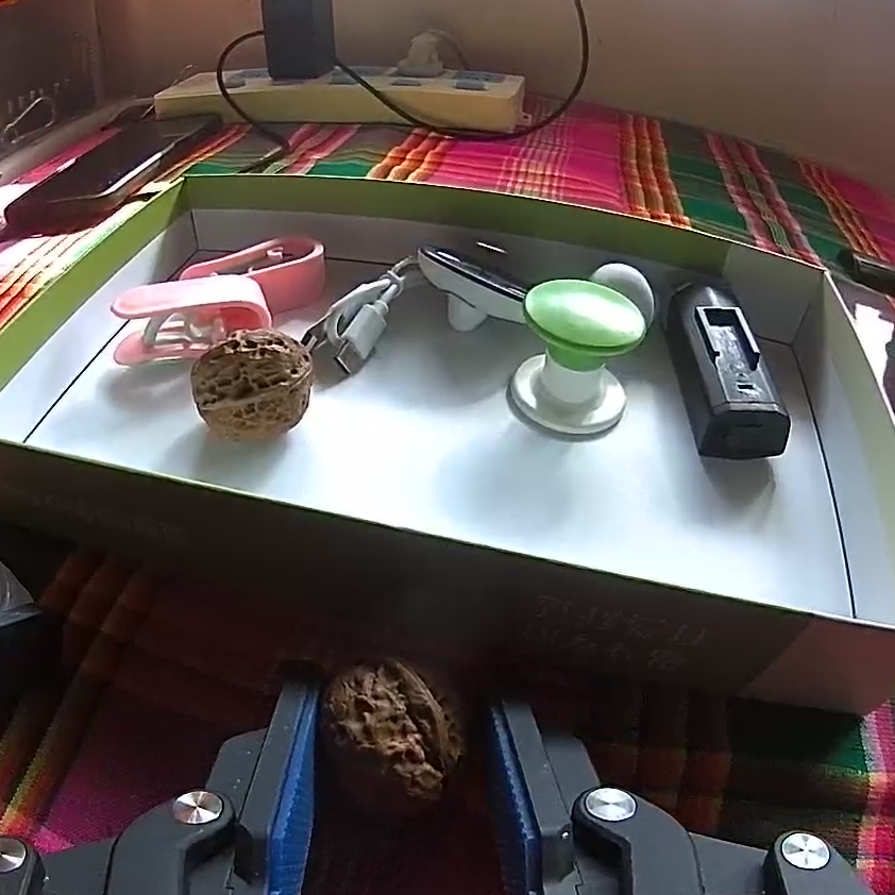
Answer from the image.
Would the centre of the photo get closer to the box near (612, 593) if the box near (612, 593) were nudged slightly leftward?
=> Yes
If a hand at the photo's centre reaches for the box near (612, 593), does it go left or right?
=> Right
